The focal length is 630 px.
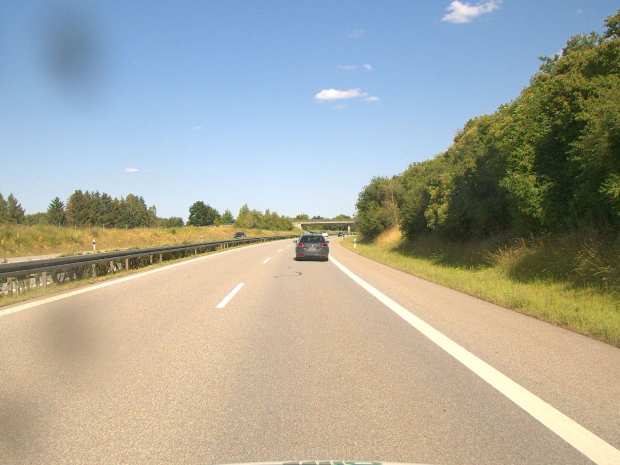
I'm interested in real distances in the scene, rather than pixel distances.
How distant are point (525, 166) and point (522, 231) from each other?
249 cm

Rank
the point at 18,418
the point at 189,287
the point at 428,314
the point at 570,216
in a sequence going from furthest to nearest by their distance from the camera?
the point at 570,216 > the point at 189,287 > the point at 428,314 > the point at 18,418

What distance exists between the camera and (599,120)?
56.9 ft

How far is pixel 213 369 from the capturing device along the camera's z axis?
6.79m

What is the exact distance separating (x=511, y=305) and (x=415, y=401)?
847 centimetres

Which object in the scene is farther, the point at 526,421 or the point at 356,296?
the point at 356,296

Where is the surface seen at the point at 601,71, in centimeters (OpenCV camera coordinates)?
(1006, -530, 2173)

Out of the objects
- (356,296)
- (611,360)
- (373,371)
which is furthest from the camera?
(356,296)

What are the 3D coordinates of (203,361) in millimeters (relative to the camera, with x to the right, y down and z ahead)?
(-1252, 1443, 7346)

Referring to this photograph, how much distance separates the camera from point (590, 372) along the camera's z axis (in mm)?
7050

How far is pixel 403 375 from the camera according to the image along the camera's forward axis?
6.74m

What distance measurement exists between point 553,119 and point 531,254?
4638 millimetres

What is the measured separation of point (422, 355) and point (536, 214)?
1698cm

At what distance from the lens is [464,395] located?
6034 mm

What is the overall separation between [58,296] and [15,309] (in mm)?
2274

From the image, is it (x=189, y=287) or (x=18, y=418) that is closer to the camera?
(x=18, y=418)

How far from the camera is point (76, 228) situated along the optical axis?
74.9 meters

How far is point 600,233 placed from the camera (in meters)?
20.1

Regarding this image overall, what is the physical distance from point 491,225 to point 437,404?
2785 cm

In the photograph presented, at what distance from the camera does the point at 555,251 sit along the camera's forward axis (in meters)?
20.7

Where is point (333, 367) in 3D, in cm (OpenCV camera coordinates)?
(26, 145, 706)

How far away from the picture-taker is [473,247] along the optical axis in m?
29.0

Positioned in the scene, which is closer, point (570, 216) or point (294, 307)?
point (294, 307)
